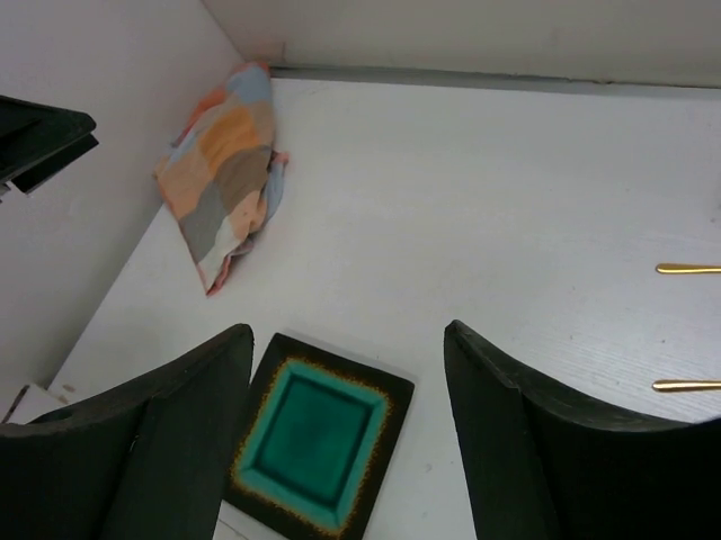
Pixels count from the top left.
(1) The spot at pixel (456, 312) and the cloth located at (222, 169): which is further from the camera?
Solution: The cloth located at (222, 169).
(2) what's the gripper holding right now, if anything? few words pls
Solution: nothing, jaws are empty
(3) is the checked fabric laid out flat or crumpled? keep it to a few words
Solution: crumpled, bunched up
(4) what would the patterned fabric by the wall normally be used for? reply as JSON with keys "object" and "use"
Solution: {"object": "cloth", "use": "wiping or drying things"}
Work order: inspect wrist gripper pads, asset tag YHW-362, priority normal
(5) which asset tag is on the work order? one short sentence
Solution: The asset tag on the work order is YHW-362.
